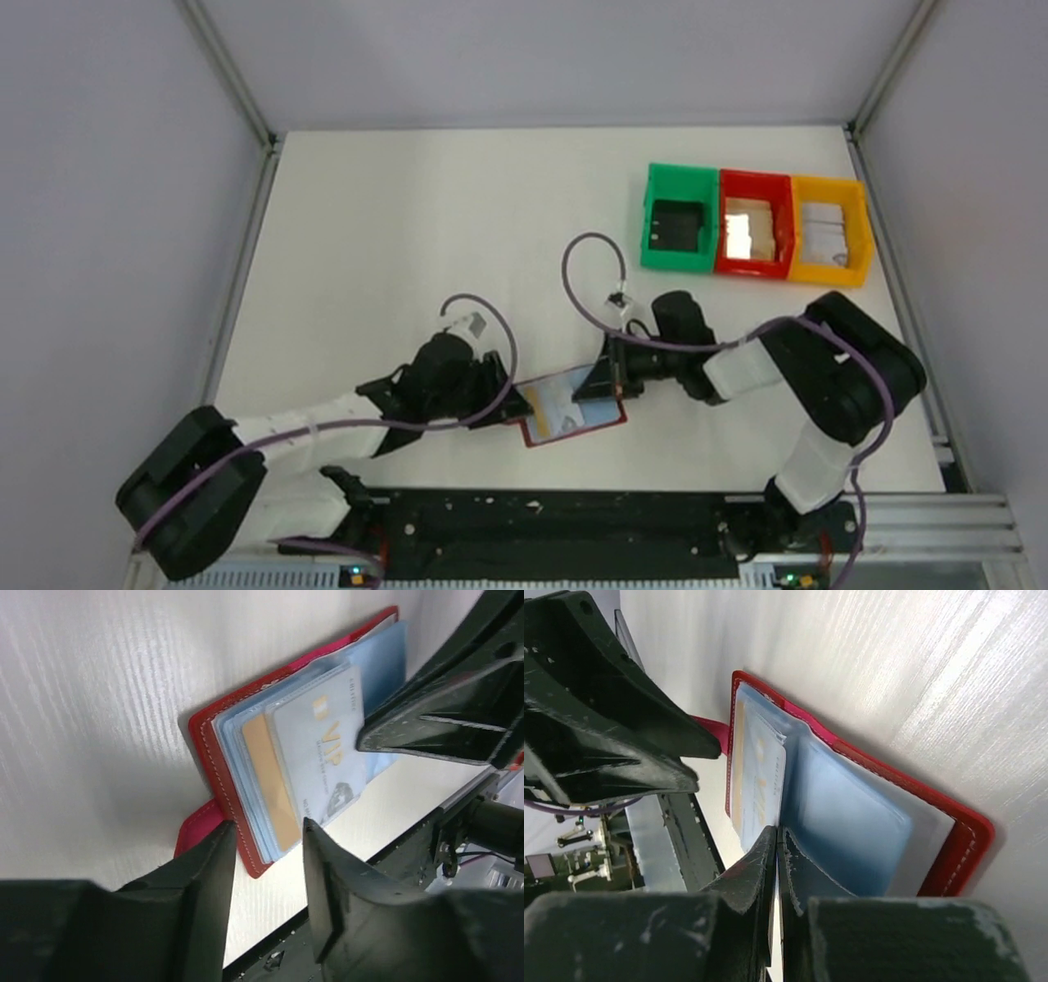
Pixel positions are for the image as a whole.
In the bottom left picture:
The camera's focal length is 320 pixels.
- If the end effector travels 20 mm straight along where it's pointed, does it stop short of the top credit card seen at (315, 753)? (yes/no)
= yes
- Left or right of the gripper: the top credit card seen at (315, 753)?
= right
